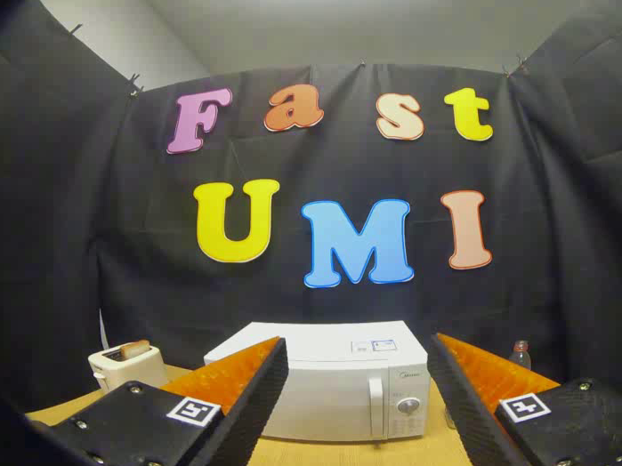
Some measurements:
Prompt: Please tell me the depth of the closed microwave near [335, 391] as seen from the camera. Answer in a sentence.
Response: Seen from the camera, the closed microwave near [335, 391] lies at a depth of 41.6 centimetres.

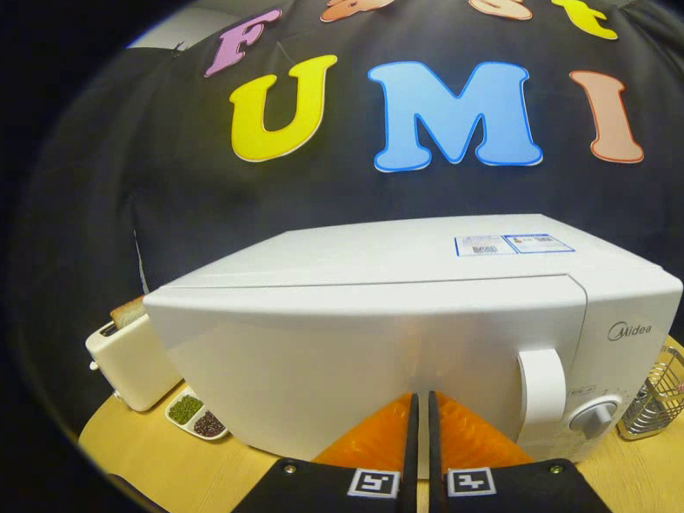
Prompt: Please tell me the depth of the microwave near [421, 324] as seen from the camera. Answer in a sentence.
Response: Seen from the camera, the microwave near [421, 324] lies at a depth of 11.5 centimetres.

